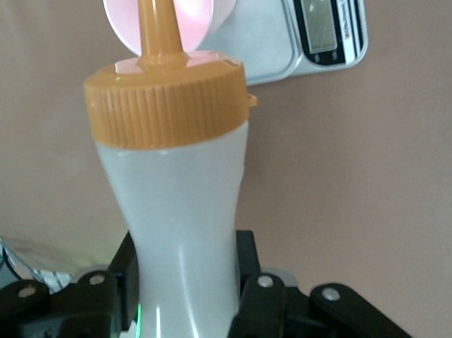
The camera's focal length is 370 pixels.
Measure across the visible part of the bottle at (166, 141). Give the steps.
True span ~ 4.1 cm
Opposite edges: (100, 154), (247, 127)
Span in the image = sqrt((247 - 100)**2 + (154 - 127)**2) = 149 px
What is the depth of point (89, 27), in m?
0.399
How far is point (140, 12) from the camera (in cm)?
10.7
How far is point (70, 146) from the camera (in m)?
0.489
